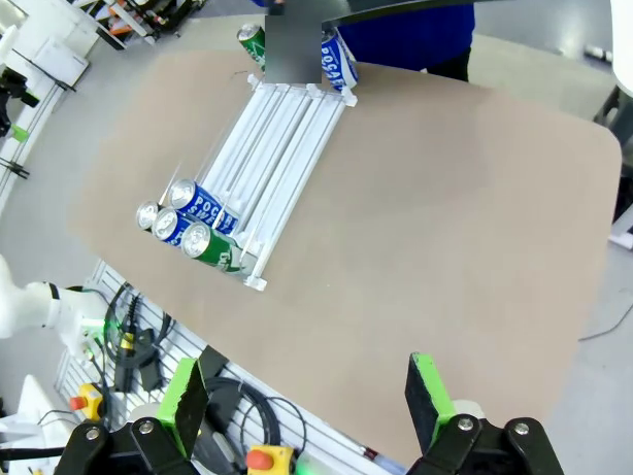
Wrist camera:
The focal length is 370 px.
> What is the distance between the rack @ <282, 143> and the red stop button @ <256, 460>, measured point to point in centimetres? Leave out the unit.
56.1
> Figure out the depth difference between the point at <531, 66> and the closer red stop button @ <256, 460>
Answer in centimetres. Leave out the unit.
90.4
> camera to the rack @ <282, 143> distance pls
Answer in centimetres. Leave out the unit.
67.2
